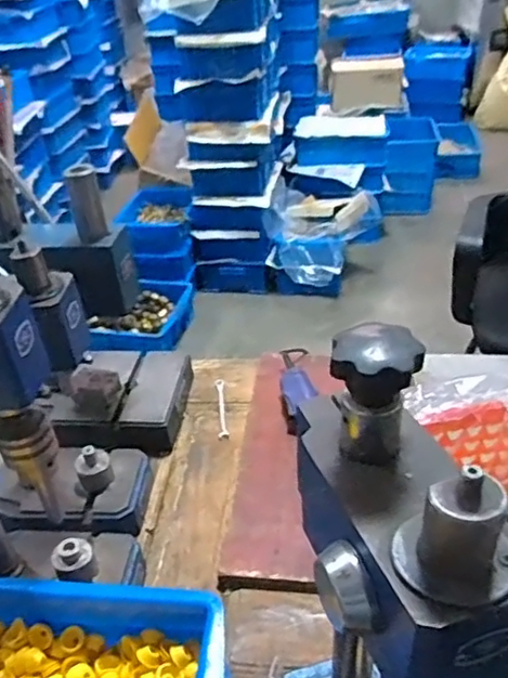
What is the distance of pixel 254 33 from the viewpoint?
1.962 m

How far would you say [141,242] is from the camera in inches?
85.65

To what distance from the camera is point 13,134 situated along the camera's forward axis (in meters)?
2.181

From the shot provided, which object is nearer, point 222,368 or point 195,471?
point 195,471

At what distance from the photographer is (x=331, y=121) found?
260.5 cm

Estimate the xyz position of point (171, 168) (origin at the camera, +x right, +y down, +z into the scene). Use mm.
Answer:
(-302, -602, 2414)

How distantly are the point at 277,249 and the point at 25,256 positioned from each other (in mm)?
1674

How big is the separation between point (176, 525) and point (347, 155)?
2085 mm

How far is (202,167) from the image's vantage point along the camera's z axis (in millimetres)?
2207

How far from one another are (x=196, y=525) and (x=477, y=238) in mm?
899

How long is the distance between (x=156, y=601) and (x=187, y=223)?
1.861 metres

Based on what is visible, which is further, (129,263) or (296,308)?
(296,308)

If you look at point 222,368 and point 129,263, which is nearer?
point 129,263

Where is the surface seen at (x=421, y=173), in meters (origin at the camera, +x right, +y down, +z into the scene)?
(0.670, -0.647, 2.738)

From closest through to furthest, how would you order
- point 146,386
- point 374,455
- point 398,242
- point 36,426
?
point 374,455 → point 36,426 → point 146,386 → point 398,242

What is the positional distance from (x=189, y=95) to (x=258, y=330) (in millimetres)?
804

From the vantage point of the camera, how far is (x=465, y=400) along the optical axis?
0.700 meters

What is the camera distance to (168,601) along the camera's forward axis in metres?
0.566

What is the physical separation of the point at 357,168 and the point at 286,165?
26.7 centimetres

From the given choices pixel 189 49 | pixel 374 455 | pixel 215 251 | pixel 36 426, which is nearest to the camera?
pixel 374 455

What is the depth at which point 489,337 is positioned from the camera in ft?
4.739

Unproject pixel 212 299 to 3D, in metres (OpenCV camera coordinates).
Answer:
(-0.153, -0.135, 2.372)

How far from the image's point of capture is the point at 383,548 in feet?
0.942
